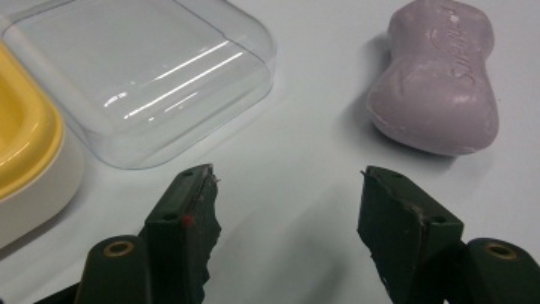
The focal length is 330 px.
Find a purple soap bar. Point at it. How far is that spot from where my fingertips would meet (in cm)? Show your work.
Where the fingertips would meet: at (288, 199), depth ≈ 11.2 cm
Purple soap bar: at (430, 100), depth ≈ 12.0 cm
Forward = object depth - fingertip depth = 12.0 - 11.2 = 0.8 cm
Right of the fingertips ≈ 5.4 cm
Down from the fingertips ≈ -3.6 cm
Distance = √(forward² + right² + down²) = √(0.8² + 5.4² + (-3.6)²) = 6.5 cm
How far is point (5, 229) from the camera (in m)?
0.096
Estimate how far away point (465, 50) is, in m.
0.133
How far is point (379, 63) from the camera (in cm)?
17.5
